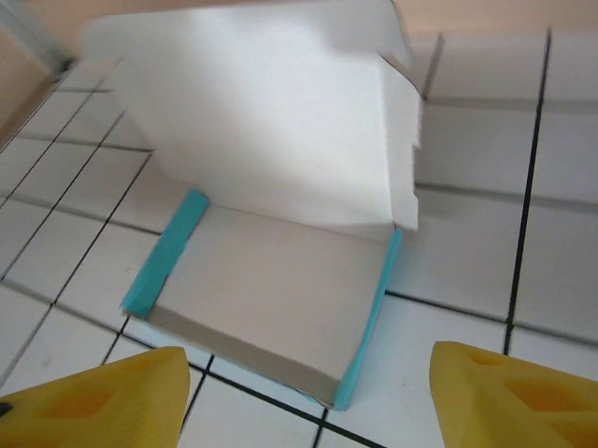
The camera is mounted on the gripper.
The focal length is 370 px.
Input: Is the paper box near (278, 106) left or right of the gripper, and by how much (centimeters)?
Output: 1.5 cm left.
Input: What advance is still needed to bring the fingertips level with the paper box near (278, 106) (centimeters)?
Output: Approximately 16.9 cm.
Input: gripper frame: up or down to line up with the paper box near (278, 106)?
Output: Up.
